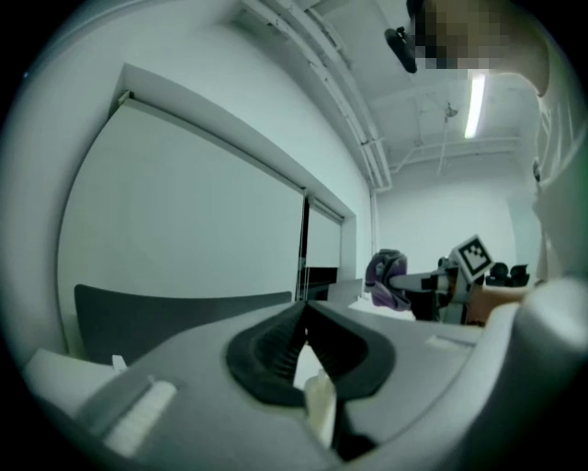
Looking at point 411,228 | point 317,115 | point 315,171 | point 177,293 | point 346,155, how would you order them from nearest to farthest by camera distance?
point 177,293 → point 315,171 → point 317,115 → point 346,155 → point 411,228

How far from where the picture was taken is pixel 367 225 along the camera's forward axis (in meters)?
2.361

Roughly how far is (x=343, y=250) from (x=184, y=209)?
1.654 m

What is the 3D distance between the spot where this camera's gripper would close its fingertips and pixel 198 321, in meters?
0.470

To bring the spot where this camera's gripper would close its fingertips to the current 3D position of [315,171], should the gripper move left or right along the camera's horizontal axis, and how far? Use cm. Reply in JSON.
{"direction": "right", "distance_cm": 11.5}

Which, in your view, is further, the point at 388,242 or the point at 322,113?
the point at 388,242

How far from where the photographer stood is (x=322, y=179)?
1.112m

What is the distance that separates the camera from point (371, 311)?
105.4cm

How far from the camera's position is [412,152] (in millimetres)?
2228

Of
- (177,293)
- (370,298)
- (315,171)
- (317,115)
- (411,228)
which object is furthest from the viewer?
(411,228)

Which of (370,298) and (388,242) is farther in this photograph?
(388,242)

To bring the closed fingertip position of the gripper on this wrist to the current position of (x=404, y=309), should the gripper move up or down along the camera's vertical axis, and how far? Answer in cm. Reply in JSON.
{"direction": "down", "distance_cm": 8.7}

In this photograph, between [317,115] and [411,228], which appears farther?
[411,228]

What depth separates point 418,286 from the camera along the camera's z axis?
7.34 inches

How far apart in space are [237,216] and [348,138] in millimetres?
2281

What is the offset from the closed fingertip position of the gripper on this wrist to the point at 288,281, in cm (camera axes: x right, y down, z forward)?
(-9.1, 27.8, 82.9)

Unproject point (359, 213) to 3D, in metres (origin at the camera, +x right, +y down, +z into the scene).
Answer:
(0.845, -0.282, 1.865)

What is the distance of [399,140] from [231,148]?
317.8 cm

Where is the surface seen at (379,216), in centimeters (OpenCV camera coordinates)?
(171.7, -36.9, 273.5)

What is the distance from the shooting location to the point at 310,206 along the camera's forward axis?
4.269 feet

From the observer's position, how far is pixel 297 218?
3.489ft

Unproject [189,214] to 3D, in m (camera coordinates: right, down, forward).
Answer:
(-0.484, -0.083, 0.513)

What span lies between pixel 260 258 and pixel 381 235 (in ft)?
8.768

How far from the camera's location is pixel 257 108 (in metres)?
0.630

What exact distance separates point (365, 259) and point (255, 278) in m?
1.822

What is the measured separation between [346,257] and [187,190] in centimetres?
167.0

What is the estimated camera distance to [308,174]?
0.988 m
